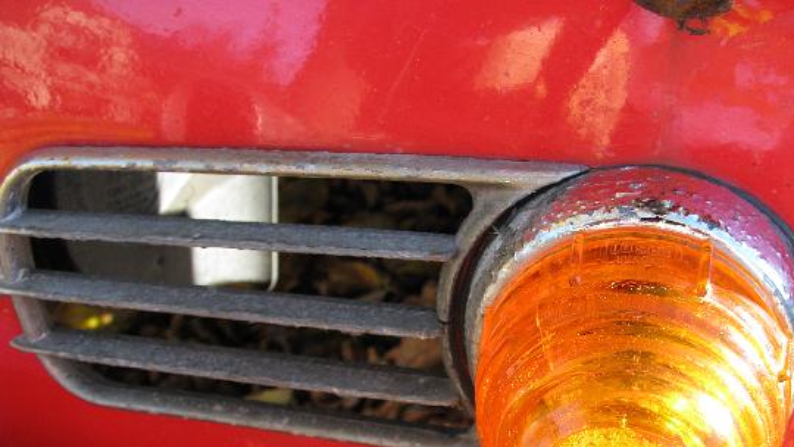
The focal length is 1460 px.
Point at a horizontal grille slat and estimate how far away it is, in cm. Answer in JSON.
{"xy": [247, 365], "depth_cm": 34.9}
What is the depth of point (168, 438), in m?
0.368
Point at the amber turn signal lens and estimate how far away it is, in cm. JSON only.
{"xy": [634, 394], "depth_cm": 26.7}
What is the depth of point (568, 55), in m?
0.297
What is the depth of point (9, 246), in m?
0.345
